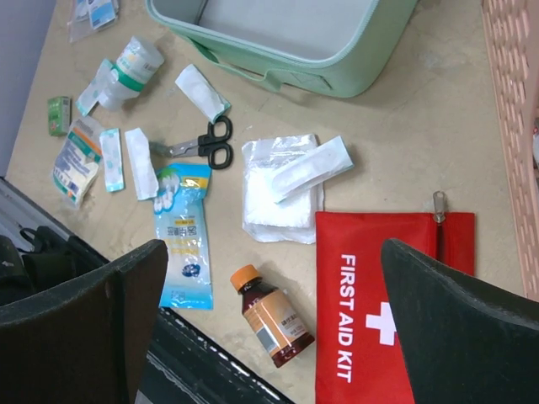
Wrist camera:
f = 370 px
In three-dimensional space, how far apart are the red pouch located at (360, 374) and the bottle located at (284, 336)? about 0.076 metres
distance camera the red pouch about 0.324 metres
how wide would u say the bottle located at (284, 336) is about 0.042 metres
